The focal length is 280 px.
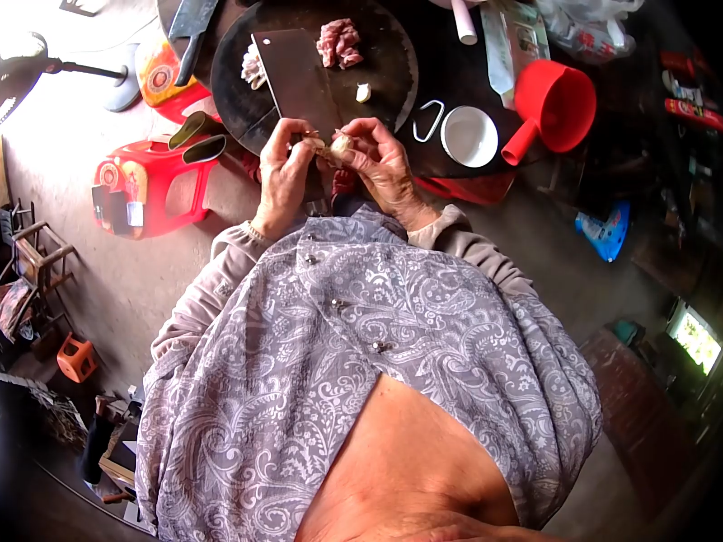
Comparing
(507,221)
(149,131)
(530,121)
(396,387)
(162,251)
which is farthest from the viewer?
(507,221)

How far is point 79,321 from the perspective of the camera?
132.1 centimetres

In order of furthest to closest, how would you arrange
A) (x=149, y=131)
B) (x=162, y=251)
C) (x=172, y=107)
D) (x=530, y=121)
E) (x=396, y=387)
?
(x=162, y=251), (x=149, y=131), (x=172, y=107), (x=530, y=121), (x=396, y=387)

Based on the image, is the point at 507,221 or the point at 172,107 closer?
the point at 172,107

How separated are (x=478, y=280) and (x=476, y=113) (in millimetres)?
394

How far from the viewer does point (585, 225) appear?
1356 millimetres

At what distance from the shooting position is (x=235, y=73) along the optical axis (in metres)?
0.36

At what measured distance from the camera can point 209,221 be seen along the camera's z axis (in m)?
1.20

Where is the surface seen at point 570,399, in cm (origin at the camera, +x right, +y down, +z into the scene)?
(17.2, 10.2, 15.9)

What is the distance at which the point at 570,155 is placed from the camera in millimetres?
1065

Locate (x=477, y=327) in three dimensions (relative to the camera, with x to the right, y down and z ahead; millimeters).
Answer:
(96, 46, 212)

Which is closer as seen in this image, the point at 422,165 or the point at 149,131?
the point at 422,165

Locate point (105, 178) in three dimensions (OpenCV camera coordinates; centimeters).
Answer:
(-86.3, -31.9, 61.0)

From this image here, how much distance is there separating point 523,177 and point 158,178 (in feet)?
5.61

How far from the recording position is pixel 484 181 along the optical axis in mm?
823

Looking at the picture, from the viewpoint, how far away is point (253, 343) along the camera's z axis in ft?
0.64

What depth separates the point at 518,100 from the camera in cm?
42.9

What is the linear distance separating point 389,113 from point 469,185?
1.649 ft

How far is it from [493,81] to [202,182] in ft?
3.62

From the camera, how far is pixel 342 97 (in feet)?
1.39

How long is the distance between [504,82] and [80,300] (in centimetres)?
252.6

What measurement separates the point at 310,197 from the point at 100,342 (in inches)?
91.41
